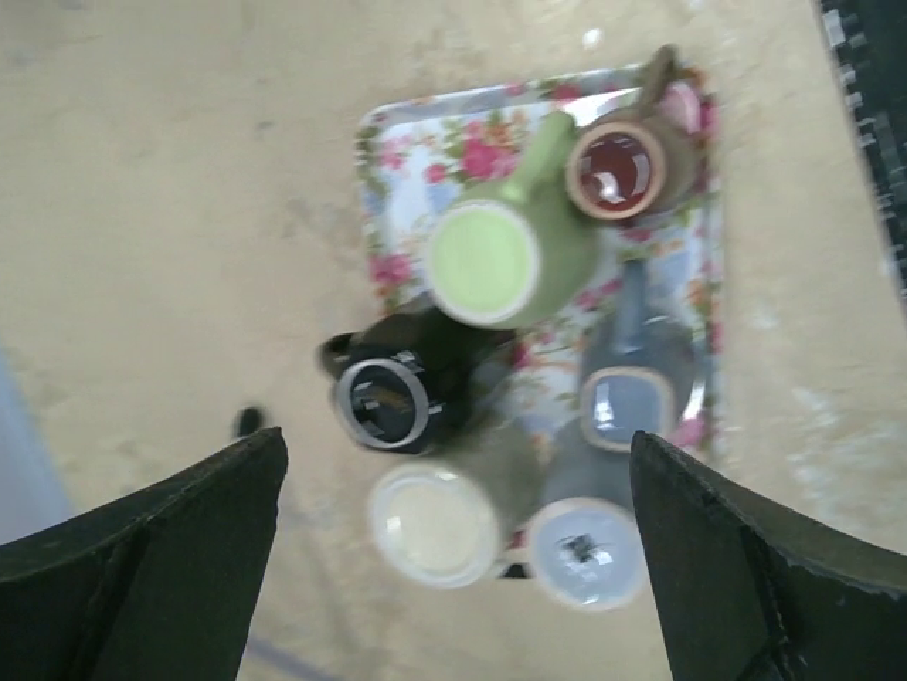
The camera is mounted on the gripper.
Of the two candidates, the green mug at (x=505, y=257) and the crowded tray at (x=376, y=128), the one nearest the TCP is the green mug.
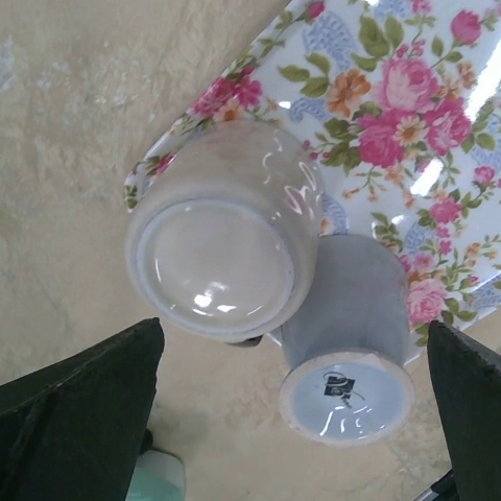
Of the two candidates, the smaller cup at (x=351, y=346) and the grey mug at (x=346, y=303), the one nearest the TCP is the smaller cup.
